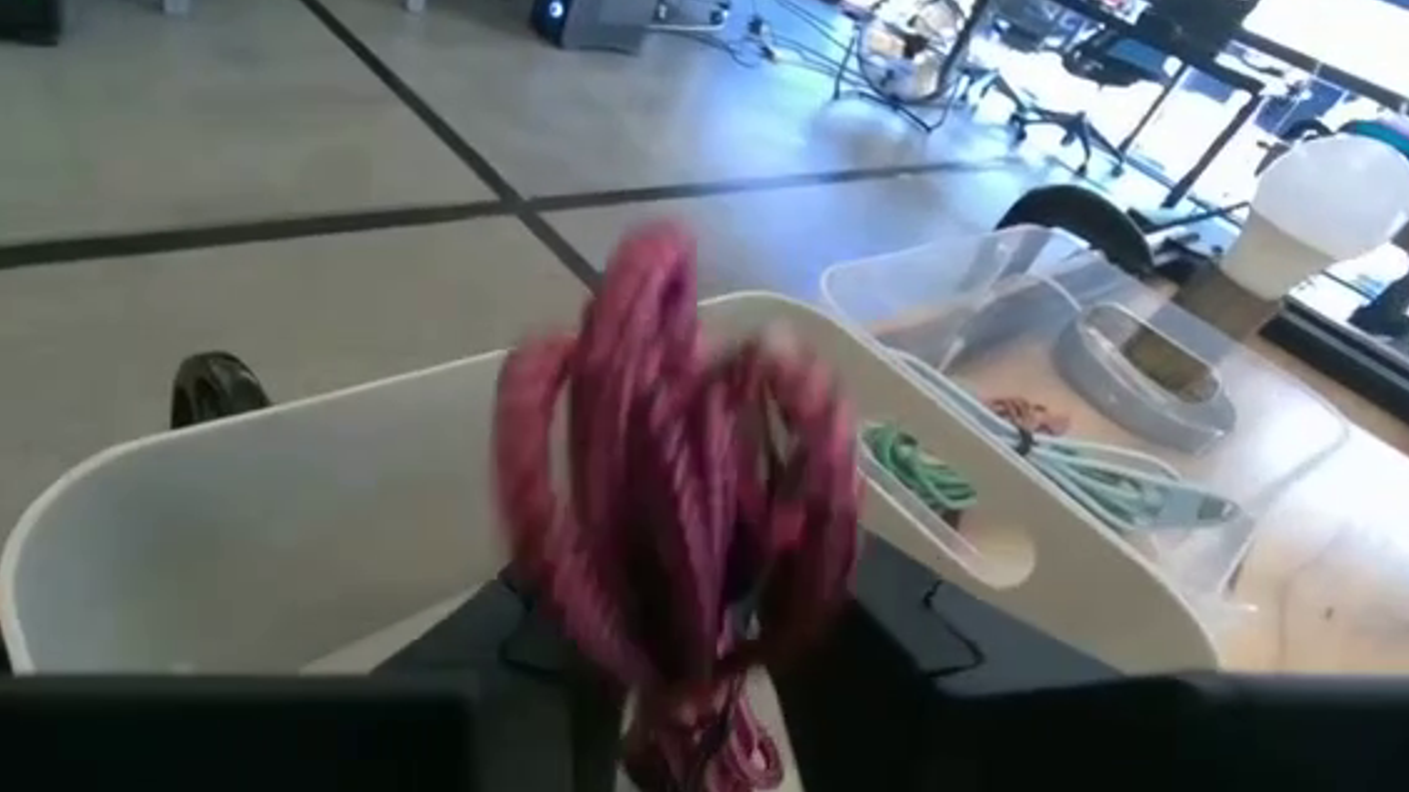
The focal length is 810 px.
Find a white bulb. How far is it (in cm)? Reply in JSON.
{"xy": [1335, 191], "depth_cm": 36.8}
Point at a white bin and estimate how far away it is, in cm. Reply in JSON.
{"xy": [258, 533], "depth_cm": 13.5}
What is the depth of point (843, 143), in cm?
356.1
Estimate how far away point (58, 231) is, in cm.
157.0
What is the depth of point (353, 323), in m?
1.632
